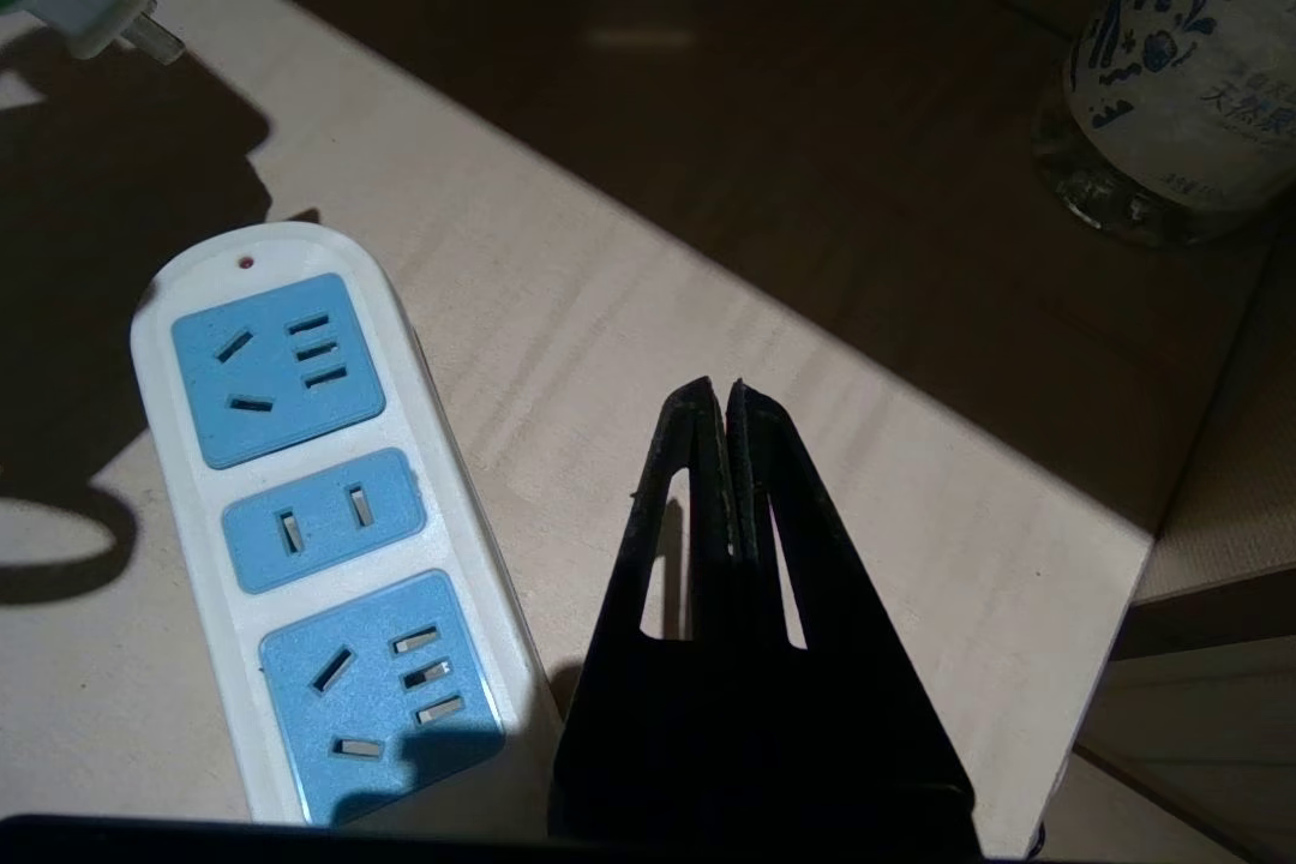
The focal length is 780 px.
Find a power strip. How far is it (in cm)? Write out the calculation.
Pixel: (372, 652)
Edges: (192, 584), (479, 509)
Apparent size = sqrt((479 - 192)^2 + (584 - 509)^2) = 297 px
Real size ≈ 5.1 cm
Depth = focal length * real size / apparent size = 780 * 5.1 / 297 = 13.4 cm
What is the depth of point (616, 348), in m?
0.19
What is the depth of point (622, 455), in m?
0.18
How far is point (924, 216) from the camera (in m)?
0.22
